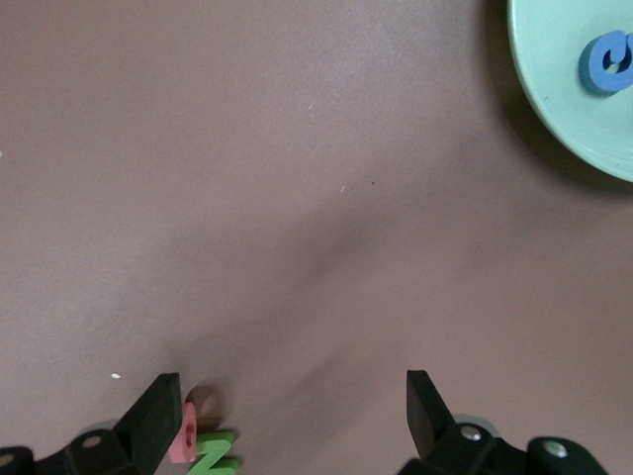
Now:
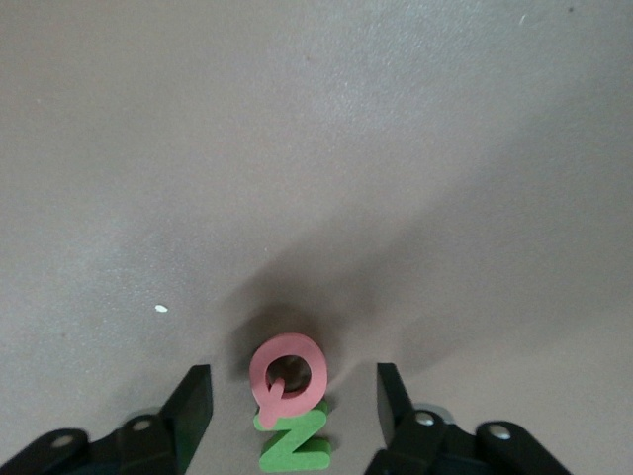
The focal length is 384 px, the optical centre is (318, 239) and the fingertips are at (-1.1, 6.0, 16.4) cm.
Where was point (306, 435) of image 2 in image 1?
[217, 456]
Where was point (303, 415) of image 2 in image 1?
[214, 443]
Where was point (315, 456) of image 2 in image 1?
[224, 471]
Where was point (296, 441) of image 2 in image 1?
[211, 461]
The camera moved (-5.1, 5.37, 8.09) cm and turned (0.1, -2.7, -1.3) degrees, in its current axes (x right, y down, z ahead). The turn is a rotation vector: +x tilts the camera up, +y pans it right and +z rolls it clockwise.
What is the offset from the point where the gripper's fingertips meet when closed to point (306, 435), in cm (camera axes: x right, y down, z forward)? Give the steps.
Match in image 1: (217, 456)
Lens distortion: small
With the camera's turn undone = (217, 456) rotated by (-0.1, 2.7, 1.3) degrees = (231, 452)
Disparity in x = 231 - 306 = -75 px
Pixels from centre = 231 - 318 = -87 px
Depth = (focal length × move right - pixels from centre × move ahead) / disparity = (384 × (-5.1) - (-87) × 8.09) / (-75) = (-1958.4 - (-703.83)) / (-75) = -1254.57 / (-75) = 16.7 cm
Right of the camera = (x - centre x) × depth / focal length = (306 - 318) × 16.7 / 384 = -0.5 cm
Down from the camera = (y - centre y) × depth / focal length = (435 - 239) × 16.7 / 384 = 8.5 cm
Offset = (right, down, depth) - fingertips = (-0.5, 8.5, 16.7) - (-1.1, 6.0, 16.4) = (0.6, 2.5, 0.3) cm
Between the fingers? no
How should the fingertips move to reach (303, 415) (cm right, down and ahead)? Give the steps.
Match in image 1: (214, 443)
Lens distortion: small
With the camera's turn undone = (214, 443) rotated by (-0.1, 2.7, 1.3) degrees = (229, 439)
Disparity in x = 229 - 303 = -74 px
Pixels from centre = 229 - 318 = -89 px
Depth = (focal length × move right - pixels from centre × move ahead) / disparity = (384 × (-5.1) - (-89) × 8.09) / (-74) = (-1958.4 - (-720.01)) / (-74) = -1238.39 / (-74) = 16.7 cm
Right of the camera = (x - centre x) × depth / focal length = (303 - 318) × 16.7 / 384 = -0.7 cm
Down from the camera = (y - centre y) × depth / focal length = (415 - 239) × 16.7 / 384 = 7.7 cm
Offset = (right, down, depth) - fingertips = (-0.7, 7.7, 16.7) - (-1.1, 6.0, 16.4) = (0.4, 1.7, 0.3) cm
Between the fingers? no
